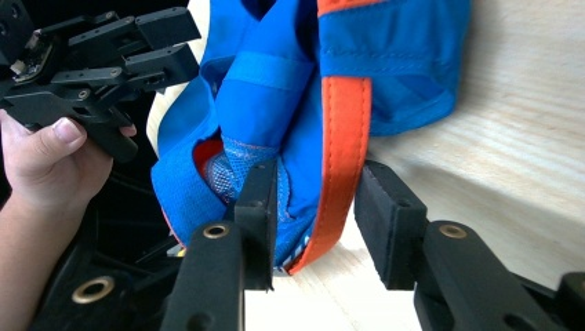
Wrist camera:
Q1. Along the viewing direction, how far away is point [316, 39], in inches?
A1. Depth: 5.0 in.

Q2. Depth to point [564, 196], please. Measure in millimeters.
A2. About 76 mm from the camera.

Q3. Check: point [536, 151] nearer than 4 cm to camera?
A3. No.

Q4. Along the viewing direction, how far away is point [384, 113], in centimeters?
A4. It's 10.3 cm away.

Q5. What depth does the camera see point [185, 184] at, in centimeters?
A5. Around 16.0 cm.

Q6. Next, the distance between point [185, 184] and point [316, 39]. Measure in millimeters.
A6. Roughly 98 mm.

